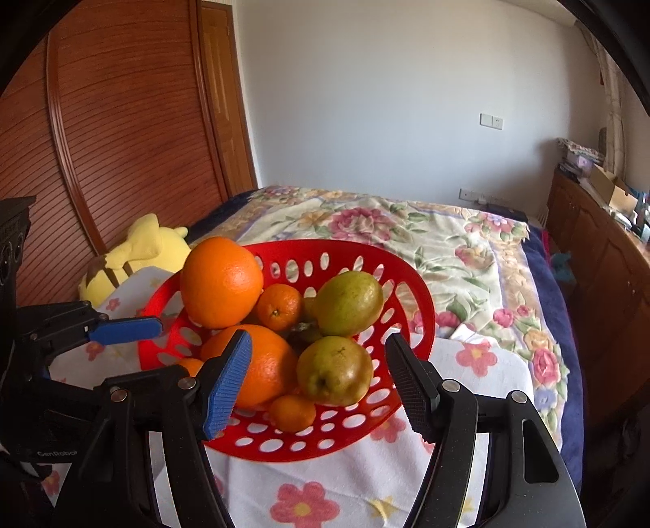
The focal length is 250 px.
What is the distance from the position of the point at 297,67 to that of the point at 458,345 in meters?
2.017

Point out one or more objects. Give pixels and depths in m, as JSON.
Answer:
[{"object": "floral bedcover", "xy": [406, 236], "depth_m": 0.905}, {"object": "wooden slatted door", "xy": [121, 142], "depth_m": 0.594}, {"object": "red perforated basket", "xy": [308, 244], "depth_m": 0.283}, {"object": "pear", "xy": [335, 370], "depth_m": 0.159}, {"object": "yellow plush toy", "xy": [137, 252], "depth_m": 0.566}]

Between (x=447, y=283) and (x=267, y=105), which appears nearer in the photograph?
(x=447, y=283)

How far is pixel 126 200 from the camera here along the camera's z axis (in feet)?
2.251

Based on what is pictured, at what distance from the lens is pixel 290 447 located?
5.14 inches

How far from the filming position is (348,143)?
1.728m

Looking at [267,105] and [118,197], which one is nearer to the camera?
[118,197]

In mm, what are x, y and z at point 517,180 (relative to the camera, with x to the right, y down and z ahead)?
(1451, -644, 1300)

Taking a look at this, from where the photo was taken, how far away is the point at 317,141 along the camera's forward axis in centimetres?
180.6

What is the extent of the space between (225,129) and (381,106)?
47.47 inches

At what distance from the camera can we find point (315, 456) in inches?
4.30

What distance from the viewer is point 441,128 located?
1370mm

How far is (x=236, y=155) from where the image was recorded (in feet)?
6.181

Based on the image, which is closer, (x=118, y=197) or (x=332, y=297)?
(x=332, y=297)

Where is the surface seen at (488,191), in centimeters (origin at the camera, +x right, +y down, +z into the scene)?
(126.4, -57.8, 147.1)

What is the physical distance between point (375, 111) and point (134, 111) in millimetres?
1504

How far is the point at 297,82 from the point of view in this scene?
1510mm

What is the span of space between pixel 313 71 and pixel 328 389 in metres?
1.986
